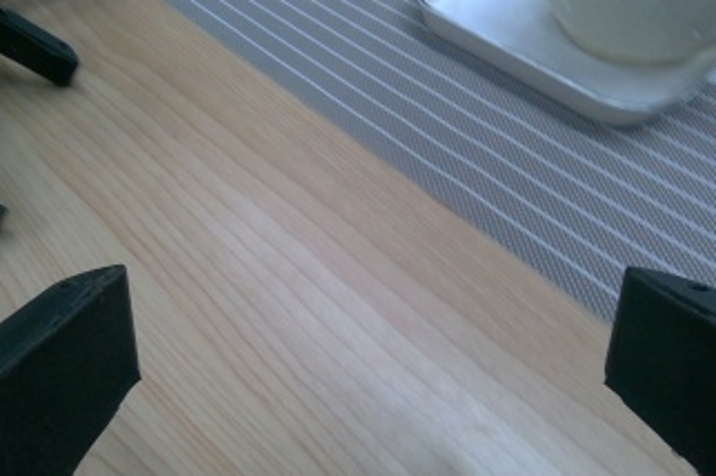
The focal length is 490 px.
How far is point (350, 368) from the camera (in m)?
0.18
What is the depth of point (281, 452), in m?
0.16
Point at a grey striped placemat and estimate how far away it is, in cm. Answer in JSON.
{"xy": [665, 194], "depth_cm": 20.8}
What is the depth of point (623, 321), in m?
0.08
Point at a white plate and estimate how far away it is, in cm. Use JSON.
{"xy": [494, 21], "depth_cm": 27.0}
